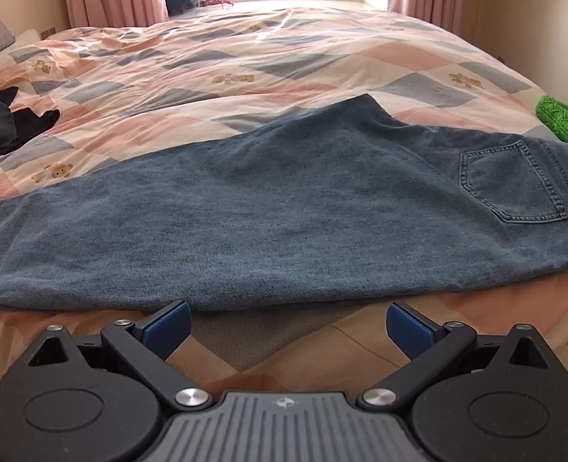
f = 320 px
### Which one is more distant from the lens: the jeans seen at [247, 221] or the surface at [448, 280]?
The more distant is the jeans seen at [247, 221].

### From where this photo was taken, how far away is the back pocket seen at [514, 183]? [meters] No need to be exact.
Close to 0.29 m.

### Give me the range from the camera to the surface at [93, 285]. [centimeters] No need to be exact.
Depth: 21 cm.

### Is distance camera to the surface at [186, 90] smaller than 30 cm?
no

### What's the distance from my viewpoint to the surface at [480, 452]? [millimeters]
36 mm, roughly.

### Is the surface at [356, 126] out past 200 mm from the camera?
yes

